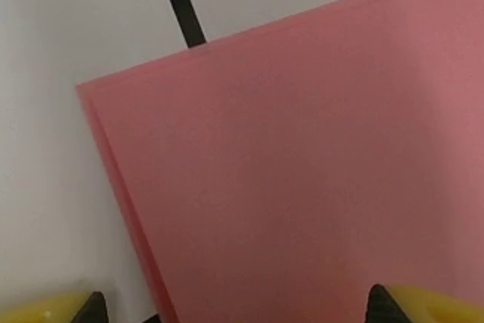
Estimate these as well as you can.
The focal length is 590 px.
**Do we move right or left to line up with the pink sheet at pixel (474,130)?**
Right

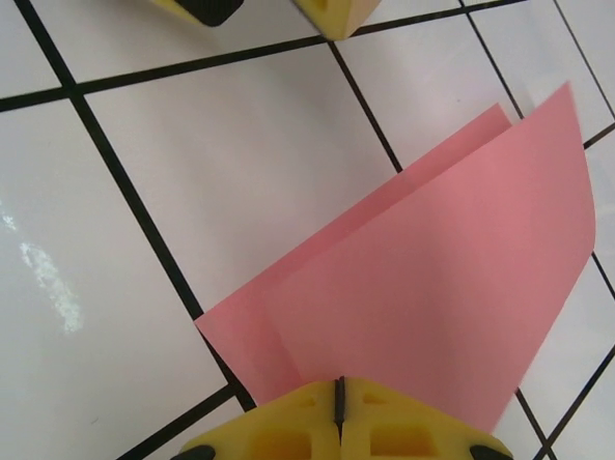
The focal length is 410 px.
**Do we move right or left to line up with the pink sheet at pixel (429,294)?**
Right

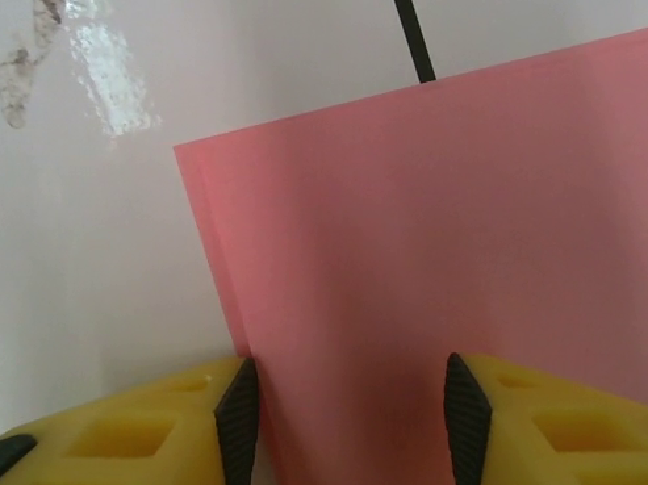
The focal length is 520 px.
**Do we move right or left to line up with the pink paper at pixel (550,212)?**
Right

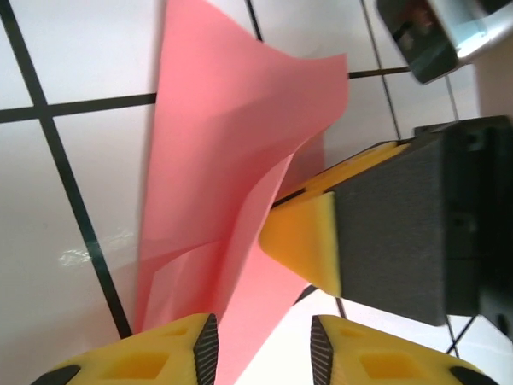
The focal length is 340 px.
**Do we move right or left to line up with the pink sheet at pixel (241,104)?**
Left

